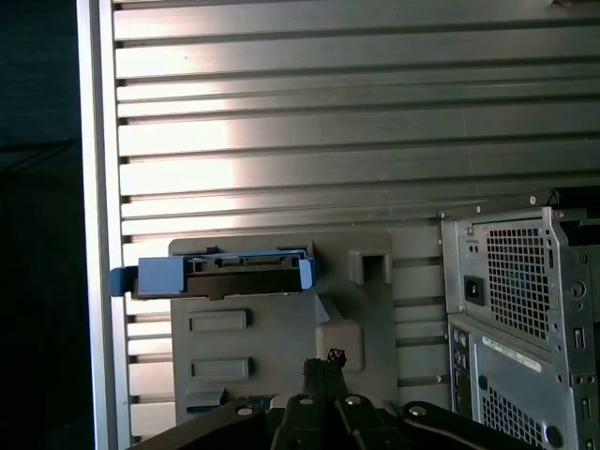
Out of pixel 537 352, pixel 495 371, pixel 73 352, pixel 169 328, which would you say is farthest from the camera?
pixel 73 352

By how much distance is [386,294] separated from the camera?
36.6 centimetres

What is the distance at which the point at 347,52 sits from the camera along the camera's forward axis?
37.7 cm

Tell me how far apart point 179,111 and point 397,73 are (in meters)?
0.226

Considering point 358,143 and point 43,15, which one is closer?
point 358,143

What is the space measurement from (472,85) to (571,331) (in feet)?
0.889

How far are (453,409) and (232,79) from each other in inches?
15.37

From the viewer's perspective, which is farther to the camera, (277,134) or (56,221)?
(56,221)

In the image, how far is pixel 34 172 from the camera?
46.12 inches

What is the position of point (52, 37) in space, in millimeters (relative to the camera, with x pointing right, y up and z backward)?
(-813, 626, -1202)

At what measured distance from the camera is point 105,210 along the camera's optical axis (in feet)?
1.227

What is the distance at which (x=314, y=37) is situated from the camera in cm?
37.8

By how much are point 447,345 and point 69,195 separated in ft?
3.973

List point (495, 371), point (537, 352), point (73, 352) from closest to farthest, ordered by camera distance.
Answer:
point (537, 352), point (495, 371), point (73, 352)

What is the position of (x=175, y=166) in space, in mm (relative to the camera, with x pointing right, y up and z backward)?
(-125, 63, -373)

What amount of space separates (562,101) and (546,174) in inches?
3.08

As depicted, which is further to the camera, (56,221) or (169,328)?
(56,221)

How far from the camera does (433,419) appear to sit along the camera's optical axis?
0.335 feet

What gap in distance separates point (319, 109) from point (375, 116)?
0.058 meters

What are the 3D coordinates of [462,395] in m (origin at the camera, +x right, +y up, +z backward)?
(0.147, -0.151, -0.333)

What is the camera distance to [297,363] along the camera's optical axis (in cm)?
36.0

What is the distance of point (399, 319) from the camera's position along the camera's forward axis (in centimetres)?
37.0

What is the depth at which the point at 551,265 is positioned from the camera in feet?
0.685
